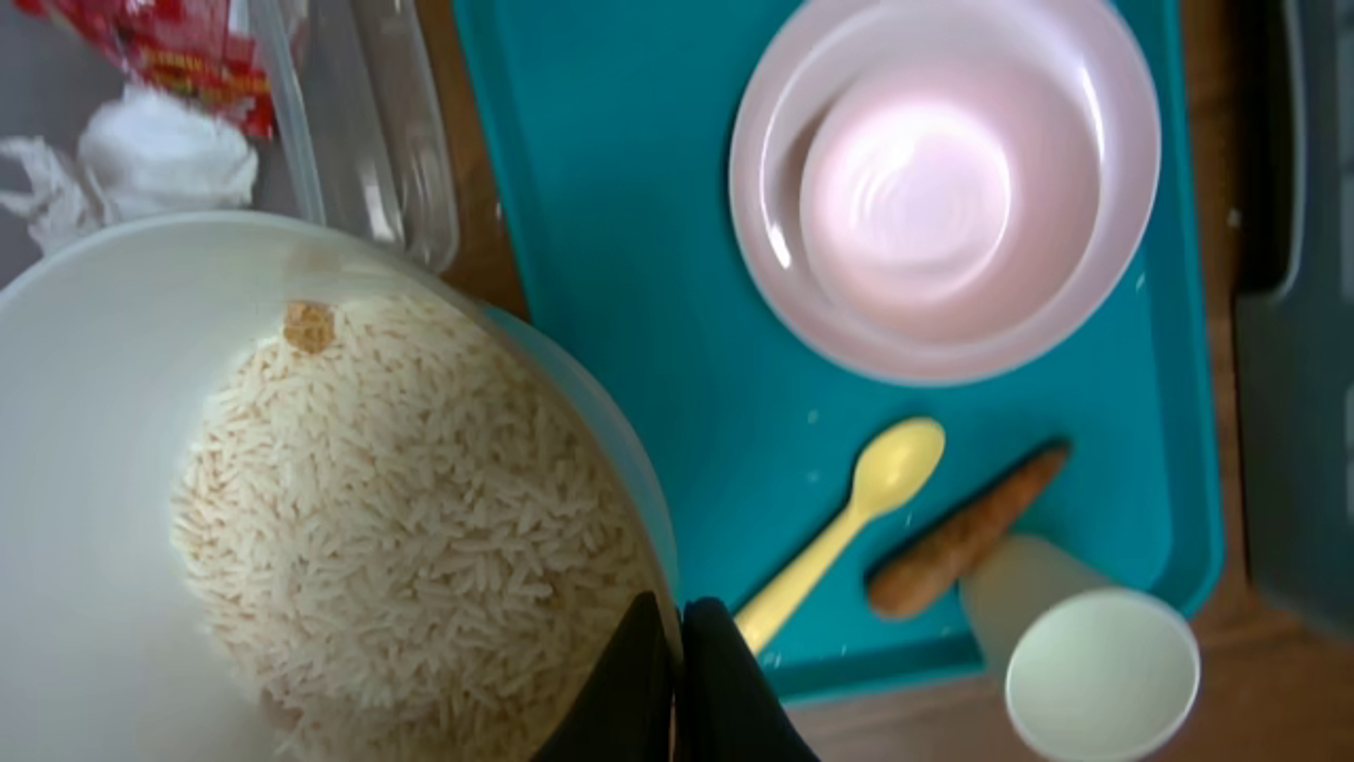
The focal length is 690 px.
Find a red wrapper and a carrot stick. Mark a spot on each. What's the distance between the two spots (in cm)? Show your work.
Red wrapper: pixel (157, 32), depth ~ 30.5 cm
Carrot stick: pixel (963, 538), depth ~ 33.2 cm
Gap in the image plane ~ 43.9 cm
Depth gap = 33.2 - 30.5 = 2.7 cm
Total distance = sqrt(gap in the image plane**2 + depth gap**2) = sqrt(43.9**2 + 2.7**2) = 44.0 cm
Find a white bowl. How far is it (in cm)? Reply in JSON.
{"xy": [87, 424], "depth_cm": 10.6}
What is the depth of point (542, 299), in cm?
33.2
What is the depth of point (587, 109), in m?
0.322
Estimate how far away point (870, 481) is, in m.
0.339
